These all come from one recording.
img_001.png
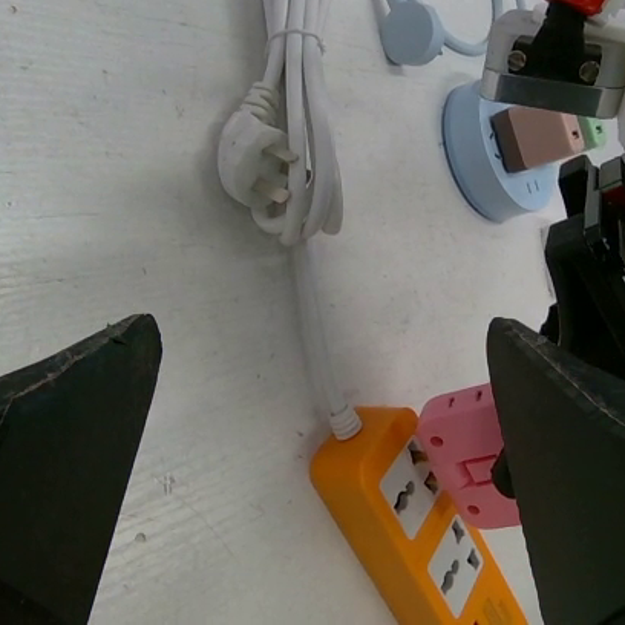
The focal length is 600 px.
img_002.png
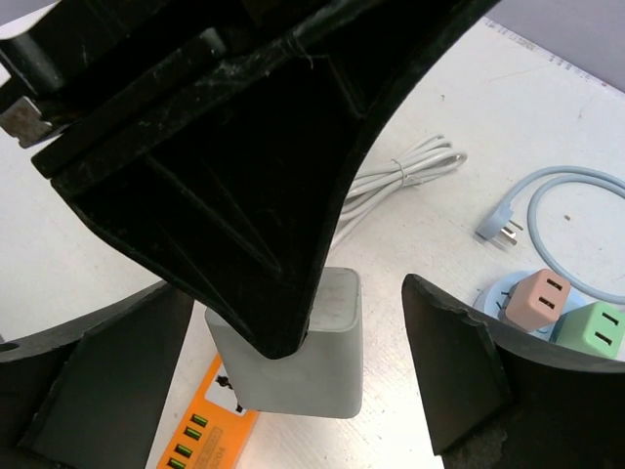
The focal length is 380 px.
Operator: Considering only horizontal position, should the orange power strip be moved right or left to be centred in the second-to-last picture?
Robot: Left
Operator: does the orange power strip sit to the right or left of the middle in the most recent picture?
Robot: Left
